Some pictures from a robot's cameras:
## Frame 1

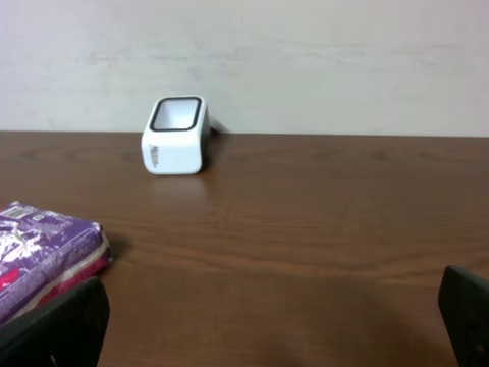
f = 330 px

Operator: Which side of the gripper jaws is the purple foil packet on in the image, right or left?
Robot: left
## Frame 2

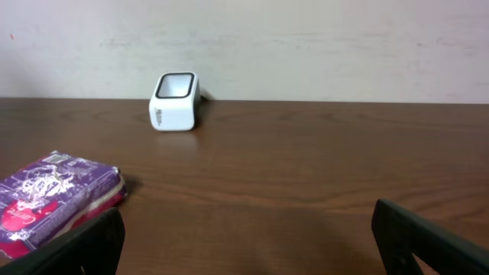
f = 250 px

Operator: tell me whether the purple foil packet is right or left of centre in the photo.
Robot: left
